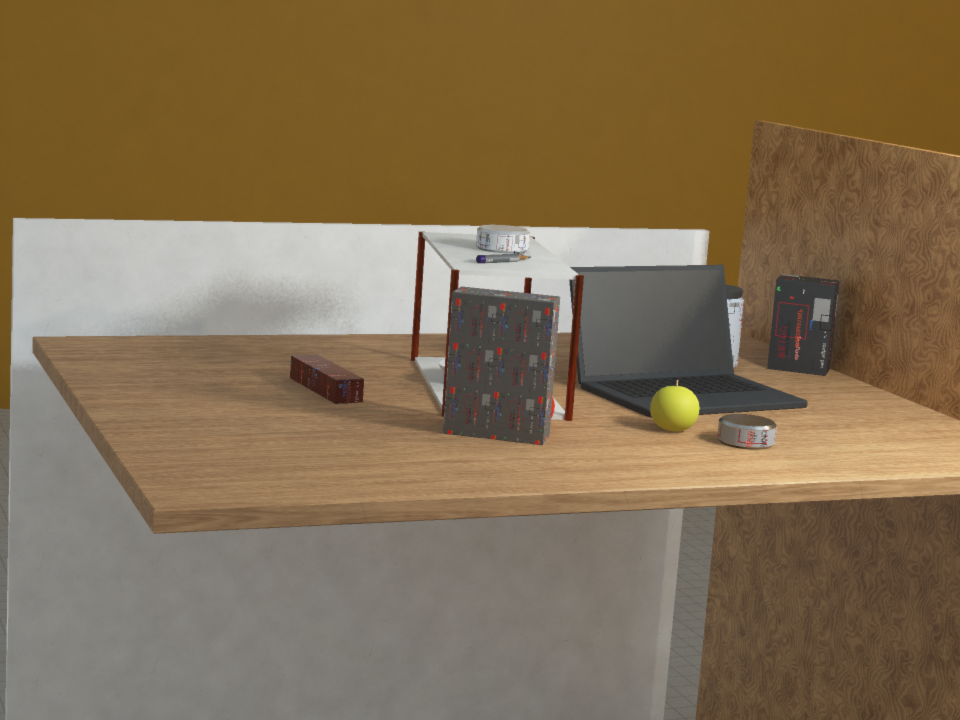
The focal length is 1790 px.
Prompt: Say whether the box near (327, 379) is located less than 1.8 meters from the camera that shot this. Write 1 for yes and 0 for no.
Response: 0

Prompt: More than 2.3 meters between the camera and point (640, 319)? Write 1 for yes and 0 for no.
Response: 1

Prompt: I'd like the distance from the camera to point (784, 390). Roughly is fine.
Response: 3.0 meters

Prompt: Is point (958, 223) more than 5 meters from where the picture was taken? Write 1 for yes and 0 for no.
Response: 0

